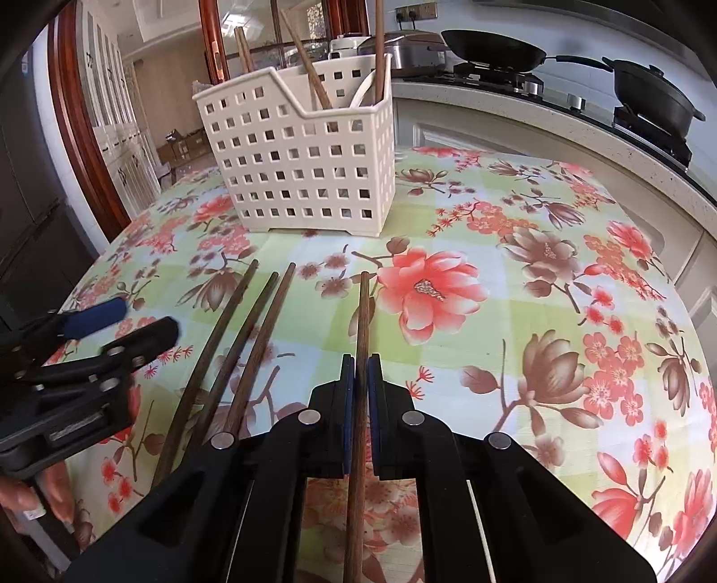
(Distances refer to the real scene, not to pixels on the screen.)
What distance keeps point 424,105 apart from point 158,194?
10.847ft

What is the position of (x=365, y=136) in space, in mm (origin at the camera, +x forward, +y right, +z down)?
(161, 3, -106)

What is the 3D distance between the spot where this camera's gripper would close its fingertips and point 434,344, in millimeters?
50

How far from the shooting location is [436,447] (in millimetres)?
65

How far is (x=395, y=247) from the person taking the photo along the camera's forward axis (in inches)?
8.53

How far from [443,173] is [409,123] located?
0.41m

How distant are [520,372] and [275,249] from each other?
209 mm

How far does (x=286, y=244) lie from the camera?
236 mm

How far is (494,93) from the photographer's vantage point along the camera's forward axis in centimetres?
39.6

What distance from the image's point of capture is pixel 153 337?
115mm

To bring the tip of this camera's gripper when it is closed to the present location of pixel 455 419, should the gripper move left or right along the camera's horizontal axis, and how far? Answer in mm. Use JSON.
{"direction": "right", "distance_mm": 46}

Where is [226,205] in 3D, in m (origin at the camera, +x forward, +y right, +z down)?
(0.317, -0.174, -0.118)

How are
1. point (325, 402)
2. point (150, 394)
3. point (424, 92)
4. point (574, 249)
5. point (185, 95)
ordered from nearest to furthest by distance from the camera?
point (325, 402) < point (150, 394) < point (574, 249) < point (424, 92) < point (185, 95)

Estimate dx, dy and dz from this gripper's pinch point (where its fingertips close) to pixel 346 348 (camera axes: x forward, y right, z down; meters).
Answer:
(0.030, -0.010, -0.006)

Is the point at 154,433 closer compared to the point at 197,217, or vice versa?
the point at 154,433

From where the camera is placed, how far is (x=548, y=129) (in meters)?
0.32

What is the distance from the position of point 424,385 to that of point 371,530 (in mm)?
80

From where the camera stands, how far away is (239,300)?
193 millimetres

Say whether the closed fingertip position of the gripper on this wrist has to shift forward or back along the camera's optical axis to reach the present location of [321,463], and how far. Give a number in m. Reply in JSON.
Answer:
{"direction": "back", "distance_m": 0.064}

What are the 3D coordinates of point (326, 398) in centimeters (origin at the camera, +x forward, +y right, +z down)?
(9.1, -1.2, 3.6)

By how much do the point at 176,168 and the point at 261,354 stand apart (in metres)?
4.96

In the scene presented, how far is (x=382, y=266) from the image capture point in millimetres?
204

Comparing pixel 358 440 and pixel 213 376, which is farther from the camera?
pixel 213 376

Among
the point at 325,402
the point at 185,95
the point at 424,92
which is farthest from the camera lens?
the point at 185,95

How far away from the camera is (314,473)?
2.57 inches

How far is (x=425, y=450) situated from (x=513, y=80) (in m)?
0.80

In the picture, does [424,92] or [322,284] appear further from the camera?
[424,92]
